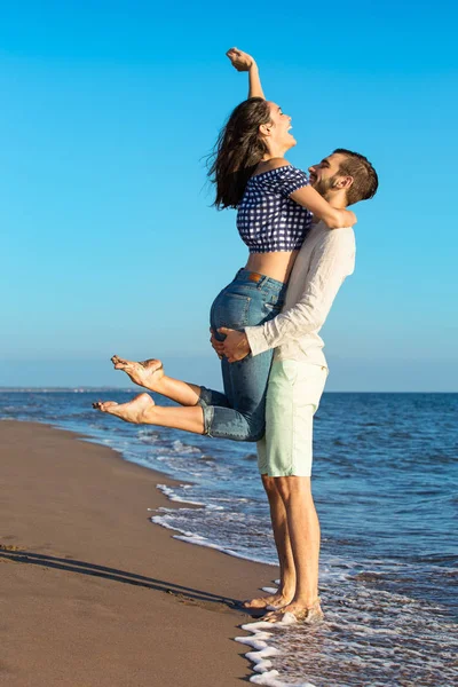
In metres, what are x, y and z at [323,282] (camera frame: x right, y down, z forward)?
(0.43, -0.28, 3.57)

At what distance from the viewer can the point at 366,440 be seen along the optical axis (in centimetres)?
1911

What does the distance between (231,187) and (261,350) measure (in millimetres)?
925

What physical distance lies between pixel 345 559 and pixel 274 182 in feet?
9.33

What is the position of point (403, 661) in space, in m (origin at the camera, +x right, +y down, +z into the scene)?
(0.71, 1.28, 3.18)

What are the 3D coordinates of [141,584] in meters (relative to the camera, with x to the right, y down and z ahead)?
(-0.46, 1.26, 4.11)

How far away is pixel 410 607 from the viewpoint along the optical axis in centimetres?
417

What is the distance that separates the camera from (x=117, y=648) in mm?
2939

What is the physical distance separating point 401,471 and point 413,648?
29.6 ft

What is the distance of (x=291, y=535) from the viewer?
12.2ft

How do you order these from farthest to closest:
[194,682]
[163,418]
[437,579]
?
[437,579], [163,418], [194,682]

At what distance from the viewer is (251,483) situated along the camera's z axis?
9594 mm

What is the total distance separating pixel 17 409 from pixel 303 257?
32395 mm

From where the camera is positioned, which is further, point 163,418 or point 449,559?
point 449,559

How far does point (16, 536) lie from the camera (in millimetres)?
5090

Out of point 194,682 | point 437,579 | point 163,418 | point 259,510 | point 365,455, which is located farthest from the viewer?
point 365,455

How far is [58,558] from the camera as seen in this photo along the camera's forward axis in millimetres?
4539

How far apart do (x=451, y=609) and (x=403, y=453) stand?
37.8 ft

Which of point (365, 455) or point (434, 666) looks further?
point (365, 455)

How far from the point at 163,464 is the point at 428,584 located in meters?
7.64

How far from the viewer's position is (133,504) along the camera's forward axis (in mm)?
7352

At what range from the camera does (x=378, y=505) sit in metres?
8.12
